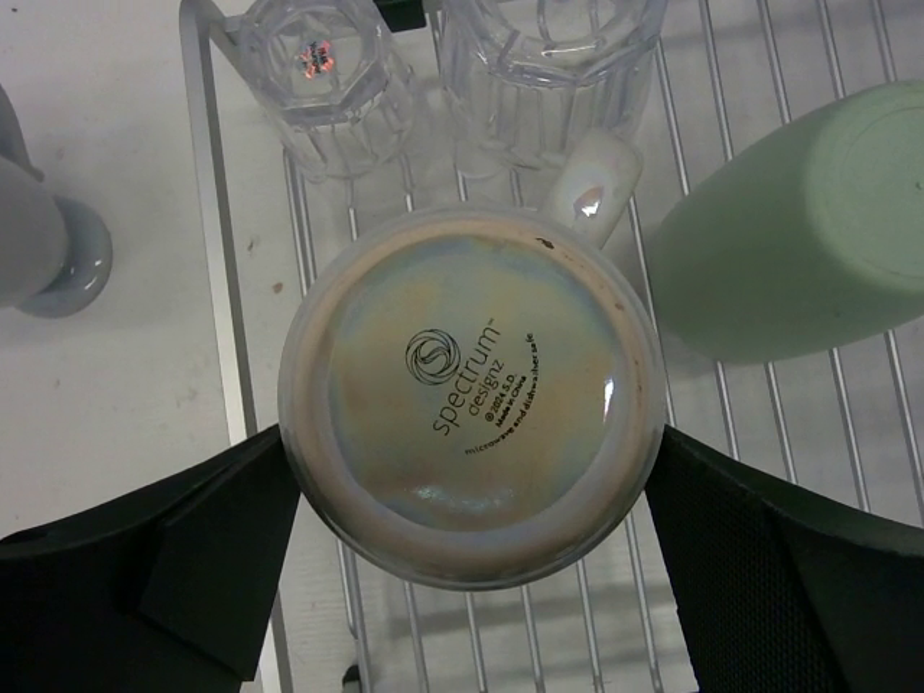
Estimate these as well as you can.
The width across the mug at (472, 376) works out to 8 centimetres.
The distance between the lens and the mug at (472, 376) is 12 centimetres.
